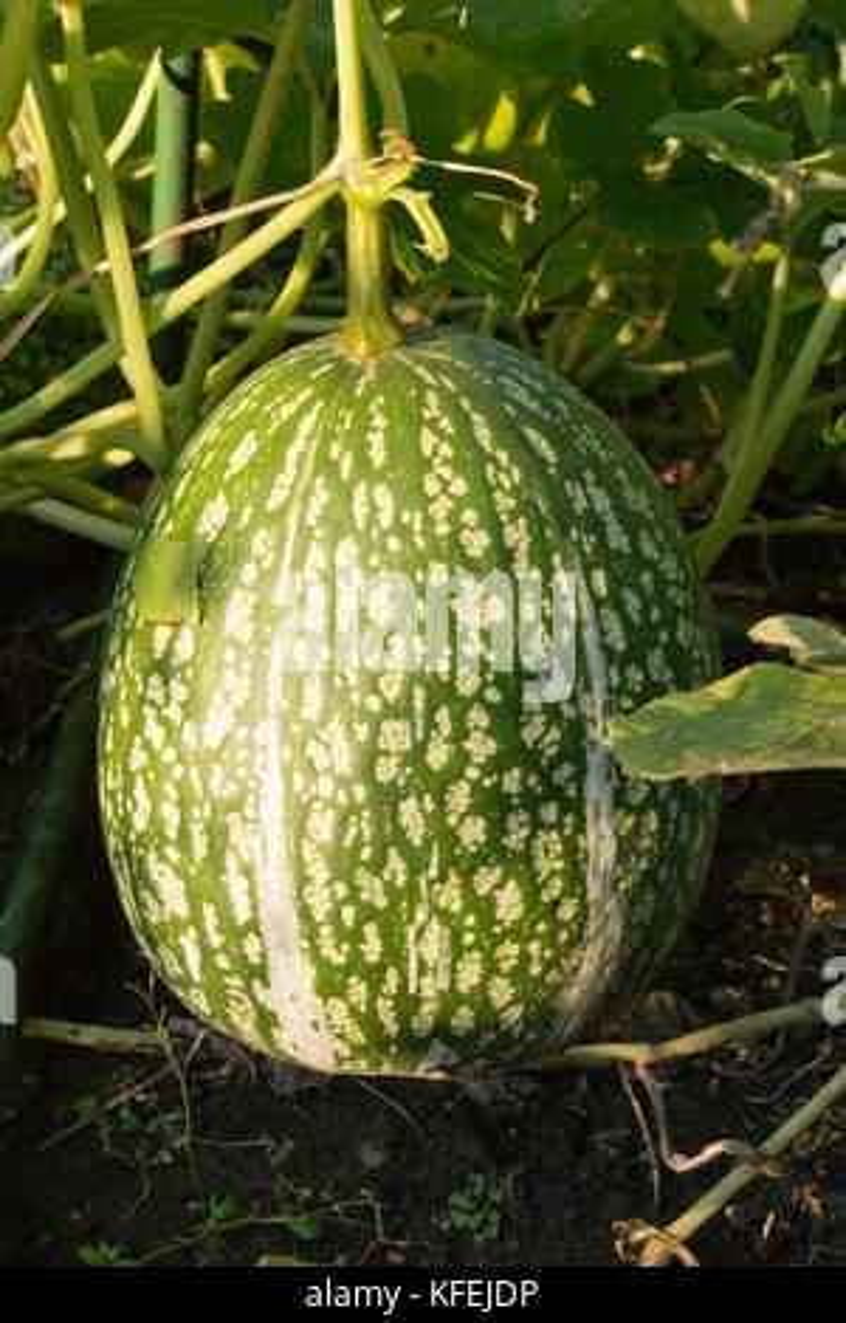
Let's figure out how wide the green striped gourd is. 222 mm
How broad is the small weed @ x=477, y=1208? 30 mm
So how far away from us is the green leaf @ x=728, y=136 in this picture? 992 mm
